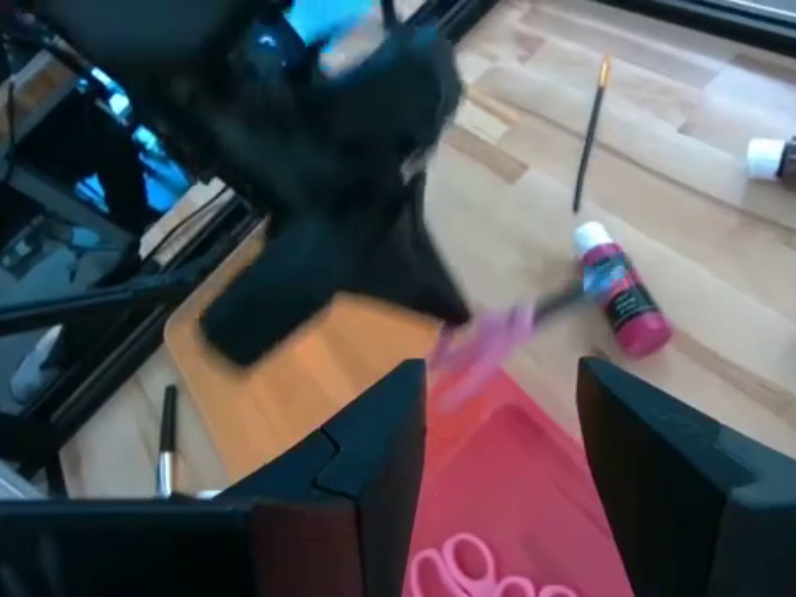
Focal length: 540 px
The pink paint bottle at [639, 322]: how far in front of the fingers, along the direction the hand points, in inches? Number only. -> 8.5
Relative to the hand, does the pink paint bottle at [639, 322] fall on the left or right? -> right
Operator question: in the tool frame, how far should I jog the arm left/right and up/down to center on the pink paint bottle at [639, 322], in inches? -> 3.9 right and 3.1 down
